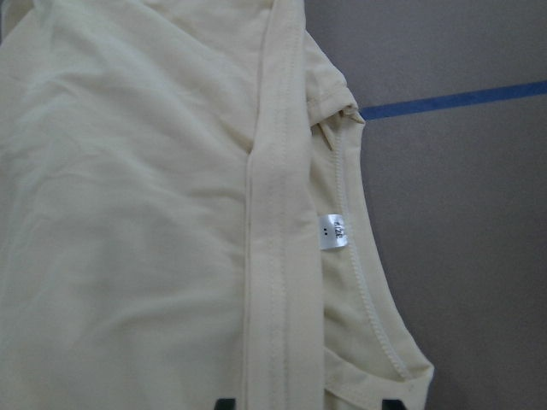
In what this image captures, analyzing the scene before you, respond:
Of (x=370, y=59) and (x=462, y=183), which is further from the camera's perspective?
(x=370, y=59)

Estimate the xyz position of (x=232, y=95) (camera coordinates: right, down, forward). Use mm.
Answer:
(-30, -76, 275)

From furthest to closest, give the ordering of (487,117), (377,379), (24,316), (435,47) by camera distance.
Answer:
(435,47), (487,117), (24,316), (377,379)

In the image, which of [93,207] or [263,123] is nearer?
[93,207]

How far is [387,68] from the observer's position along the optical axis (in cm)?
27.9

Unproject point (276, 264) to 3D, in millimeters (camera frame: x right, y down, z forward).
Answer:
(1, 34, 221)

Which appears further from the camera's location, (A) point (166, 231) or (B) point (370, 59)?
(B) point (370, 59)

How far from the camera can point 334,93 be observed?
0.863 ft

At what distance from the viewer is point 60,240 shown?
235mm

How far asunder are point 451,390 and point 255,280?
11.2cm

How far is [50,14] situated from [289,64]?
0.662ft

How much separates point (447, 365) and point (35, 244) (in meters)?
0.243

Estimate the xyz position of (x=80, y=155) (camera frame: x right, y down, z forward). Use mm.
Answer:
(-125, -31, 255)

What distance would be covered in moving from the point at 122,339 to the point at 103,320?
0.049ft

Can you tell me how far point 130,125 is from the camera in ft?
0.859

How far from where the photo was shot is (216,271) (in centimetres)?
21.7

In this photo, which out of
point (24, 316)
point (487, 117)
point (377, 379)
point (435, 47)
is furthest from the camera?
point (435, 47)

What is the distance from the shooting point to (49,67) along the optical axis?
301 mm

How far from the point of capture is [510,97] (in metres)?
0.257

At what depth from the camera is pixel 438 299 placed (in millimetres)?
213

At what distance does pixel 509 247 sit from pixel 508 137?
0.073 metres

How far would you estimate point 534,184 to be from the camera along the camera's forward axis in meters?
0.232

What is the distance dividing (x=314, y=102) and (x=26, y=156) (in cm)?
20.4
